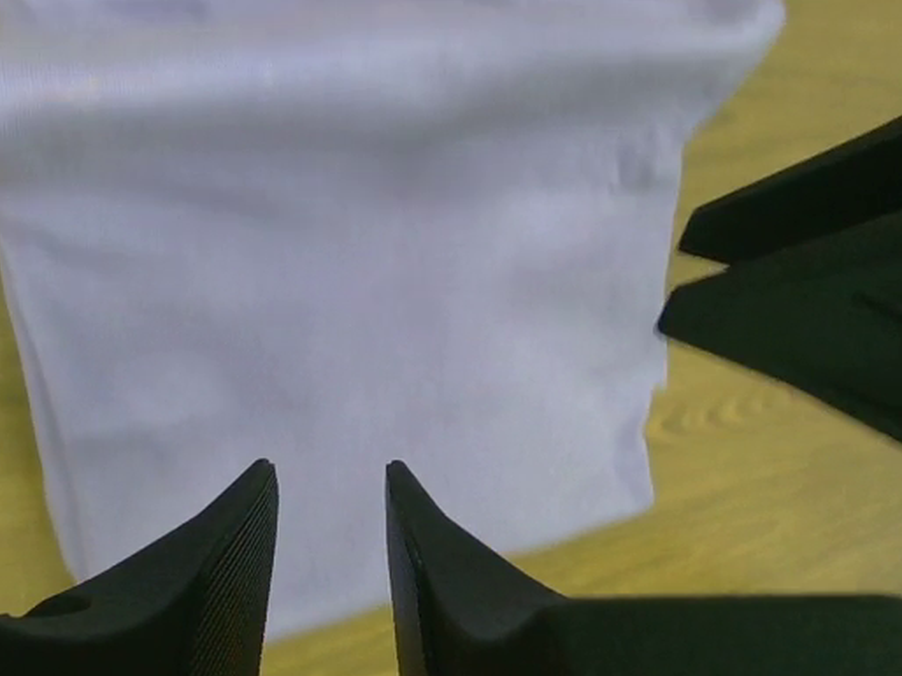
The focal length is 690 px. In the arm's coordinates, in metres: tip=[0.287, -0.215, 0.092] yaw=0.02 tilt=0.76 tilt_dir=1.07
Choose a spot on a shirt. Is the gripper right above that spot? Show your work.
Shirt: at (334, 278)
Going straight down, the gripper lands at: (227, 386)
Error right in the image ≈ 0.038 m
Error up in the image ≈ 0.033 m
Image right, in the arm's axes = (cos(yaw), sin(yaw)) = (cos(0.02), sin(0.02)) = (1.000, 0.020)
Image up, in the arm's axes = (-sin(yaw), cos(yaw)) = (-0.020, 1.000)
Move = error right · image right + error up · image up = 0.038 · (1.000, 0.020) + 0.033 · (-0.020, 1.000) = (0.037, 0.034) m
Goal = tip + move = (0.287, -0.215) + (0.037, 0.034) = (0.324, -0.181) m
Distance to move = √(0.037² + 0.034²) = 0.050 m
Lined up (within 0.02 m)? 0.050 ≥ 0.02, so no
